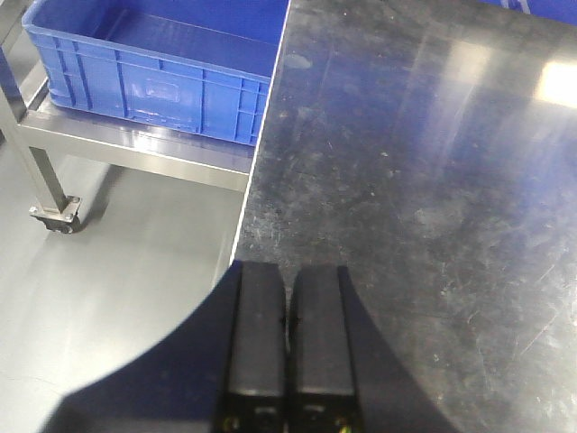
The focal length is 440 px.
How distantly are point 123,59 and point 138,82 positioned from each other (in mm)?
48

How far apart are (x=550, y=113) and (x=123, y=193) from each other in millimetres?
1038

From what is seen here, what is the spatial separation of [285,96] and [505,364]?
0.767 feet

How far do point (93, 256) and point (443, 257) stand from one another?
0.971 meters

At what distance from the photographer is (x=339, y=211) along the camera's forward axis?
294mm

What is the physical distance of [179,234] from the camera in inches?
45.56

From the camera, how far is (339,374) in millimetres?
80

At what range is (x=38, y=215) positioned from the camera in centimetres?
102.3

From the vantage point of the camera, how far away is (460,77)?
405mm

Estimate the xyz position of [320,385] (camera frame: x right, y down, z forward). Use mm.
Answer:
(7, 33, 78)

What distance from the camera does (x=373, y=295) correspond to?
26.3cm

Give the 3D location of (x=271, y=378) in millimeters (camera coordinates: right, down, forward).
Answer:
(-1, 32, 79)

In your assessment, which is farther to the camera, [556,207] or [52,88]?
[52,88]

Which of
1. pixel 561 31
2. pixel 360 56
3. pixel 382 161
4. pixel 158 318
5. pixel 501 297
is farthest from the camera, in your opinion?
pixel 158 318

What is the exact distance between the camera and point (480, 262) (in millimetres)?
292

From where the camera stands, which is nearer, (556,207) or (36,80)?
(556,207)

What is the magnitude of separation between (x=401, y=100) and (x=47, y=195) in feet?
2.764

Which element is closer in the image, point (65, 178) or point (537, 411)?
point (537, 411)

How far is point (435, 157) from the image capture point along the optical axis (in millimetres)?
339

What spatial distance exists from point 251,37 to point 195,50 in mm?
134

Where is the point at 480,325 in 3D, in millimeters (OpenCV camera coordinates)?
(119, 76, 266)

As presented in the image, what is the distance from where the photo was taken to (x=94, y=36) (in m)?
0.909

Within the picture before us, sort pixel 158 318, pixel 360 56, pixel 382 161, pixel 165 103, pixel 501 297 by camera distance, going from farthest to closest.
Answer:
pixel 158 318
pixel 165 103
pixel 360 56
pixel 382 161
pixel 501 297
